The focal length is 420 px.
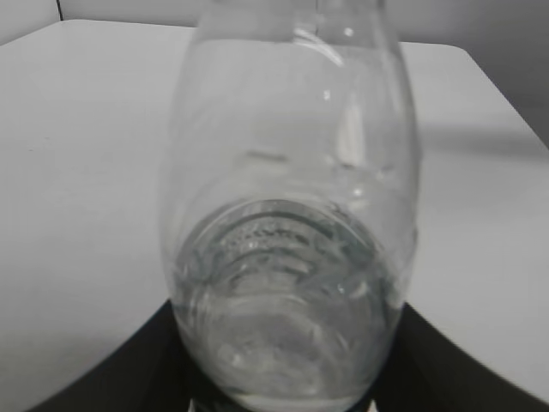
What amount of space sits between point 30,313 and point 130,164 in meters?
0.125

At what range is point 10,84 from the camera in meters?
0.345

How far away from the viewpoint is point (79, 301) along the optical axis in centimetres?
19.2

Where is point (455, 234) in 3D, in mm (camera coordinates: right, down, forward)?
(107, 24, 253)

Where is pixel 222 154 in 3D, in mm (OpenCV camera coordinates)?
(-39, -28, 296)

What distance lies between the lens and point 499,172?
323mm

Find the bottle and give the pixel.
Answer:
(286, 215)

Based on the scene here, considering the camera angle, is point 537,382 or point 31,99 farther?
point 31,99

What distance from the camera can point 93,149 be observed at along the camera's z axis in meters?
0.292

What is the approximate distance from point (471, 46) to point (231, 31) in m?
0.325

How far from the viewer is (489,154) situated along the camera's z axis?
0.345 m

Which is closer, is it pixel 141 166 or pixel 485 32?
pixel 141 166

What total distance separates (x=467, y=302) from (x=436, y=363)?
0.491 ft

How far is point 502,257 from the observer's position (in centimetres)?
24.4

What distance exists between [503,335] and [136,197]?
0.211 metres

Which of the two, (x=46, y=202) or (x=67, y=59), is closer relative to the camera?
(x=46, y=202)

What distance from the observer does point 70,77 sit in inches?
14.59

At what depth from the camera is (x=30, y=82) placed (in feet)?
1.157
